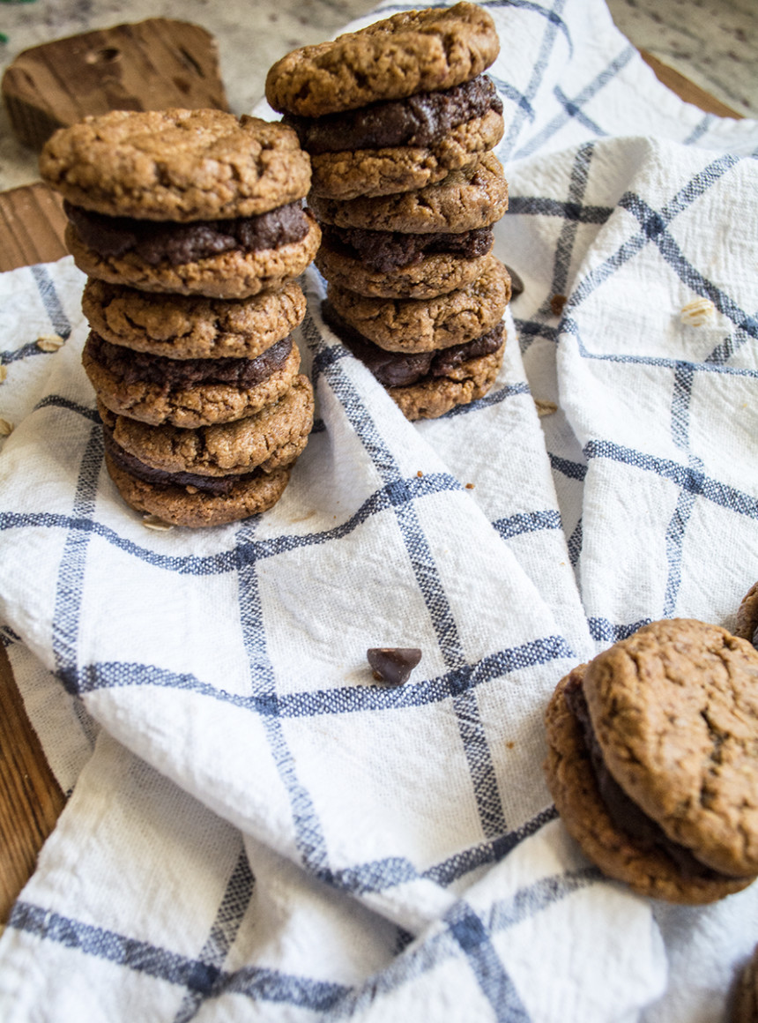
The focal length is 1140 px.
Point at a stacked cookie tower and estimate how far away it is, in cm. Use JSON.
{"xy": [190, 302], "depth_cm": 27.5}
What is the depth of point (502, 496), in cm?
33.9
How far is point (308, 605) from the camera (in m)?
0.312
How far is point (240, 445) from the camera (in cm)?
30.9
